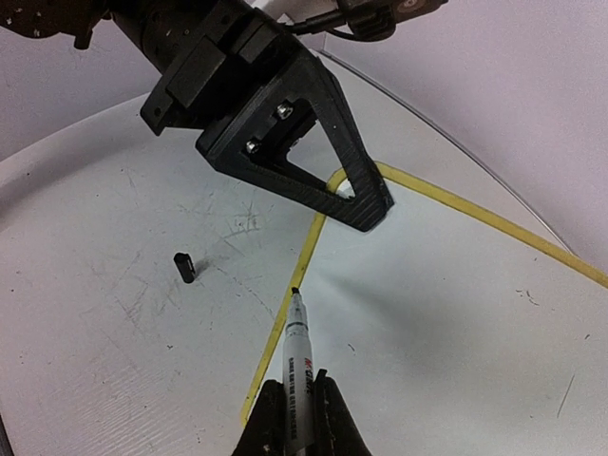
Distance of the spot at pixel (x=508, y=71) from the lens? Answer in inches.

Approximately 15.3 inches

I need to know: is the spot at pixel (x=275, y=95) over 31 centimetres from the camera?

No

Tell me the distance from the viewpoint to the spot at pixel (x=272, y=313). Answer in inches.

Approximately 11.6 inches

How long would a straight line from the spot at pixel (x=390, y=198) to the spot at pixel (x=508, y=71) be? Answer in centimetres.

Approximately 44.0 centimetres

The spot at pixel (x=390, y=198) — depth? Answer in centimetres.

Approximately 14.0 centimetres

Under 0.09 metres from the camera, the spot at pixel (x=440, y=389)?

No

